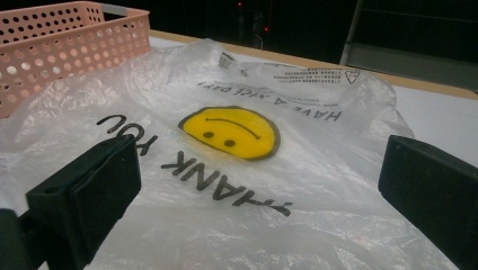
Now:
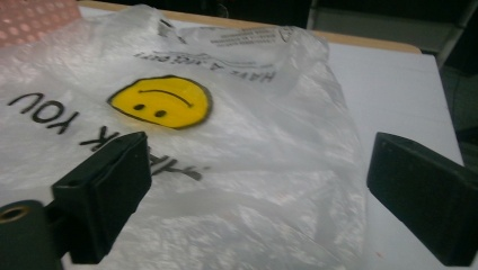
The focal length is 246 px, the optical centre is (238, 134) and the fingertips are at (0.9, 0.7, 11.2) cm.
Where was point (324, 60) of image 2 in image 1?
[392, 104]
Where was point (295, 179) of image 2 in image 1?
[381, 224]
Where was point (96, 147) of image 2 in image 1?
[175, 171]
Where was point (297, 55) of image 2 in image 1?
[365, 98]
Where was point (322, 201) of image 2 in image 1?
[413, 251]
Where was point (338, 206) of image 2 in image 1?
[430, 258]
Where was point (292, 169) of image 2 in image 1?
[375, 213]
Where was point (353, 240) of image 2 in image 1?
out of view
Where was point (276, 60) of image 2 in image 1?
[342, 100]
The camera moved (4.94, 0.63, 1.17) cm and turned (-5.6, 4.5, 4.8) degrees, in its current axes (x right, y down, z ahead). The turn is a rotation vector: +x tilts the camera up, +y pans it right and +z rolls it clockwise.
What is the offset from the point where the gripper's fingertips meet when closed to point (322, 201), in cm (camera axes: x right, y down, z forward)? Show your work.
Same point in image 1: (413, 251)
Lens distortion: small
Corrected for the turn = (413, 251) rotated by (5.6, -4.5, -4.8) degrees = (387, 205)
Parallax in x = 387 - 322 = 65 px
Pixels from centre = 387 - 238 = 149 px
Depth = (focal length × move right - pixels from centre × move ahead) / parallax = (246 × 4.94 - 149 × 1.17) / 65 = (1215.24 - 174.33) / 65 = 1040.91 / 65 = 16.0 cm
Right of the camera = (x - centre x) × depth / focal length = (322 - 238) × 16.0 / 246 = 5.5 cm
Down from the camera = (y - centre y) × depth / focal length = (201 - 134) × 16.0 / 246 = 4.4 cm
Offset = (right, down, depth) - fingertips = (5.5, 4.4, 16.0) - (0.9, 0.7, 11.2) = (4.6, 3.7, 4.8) cm
Between the fingers? no
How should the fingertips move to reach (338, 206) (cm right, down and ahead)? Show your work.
Same point in image 1: (430, 258)
Lens distortion: small
Corrected for the turn = (430, 258) rotated by (5.6, -4.5, -4.8) degrees = (402, 209)
Parallax in x = 402 - 338 = 64 px
Pixels from centre = 402 - 238 = 164 px
Depth = (focal length × move right - pixels from centre × move ahead) / parallax = (246 × 4.94 - 164 × 1.17) / 64 = (1215.24 - 191.88) / 64 = 1023.36 / 64 = 16.0 cm
Right of the camera = (x - centre x) × depth / focal length = (338 - 238) × 16.0 / 246 = 6.5 cm
Down from the camera = (y - centre y) × depth / focal length = (206 - 134) × 16.0 / 246 = 4.7 cm
Offset = (right, down, depth) - fingertips = (6.5, 4.7, 16.0) - (0.9, 0.7, 11.2) = (5.6, 4.0, 4.8) cm
Between the fingers? no
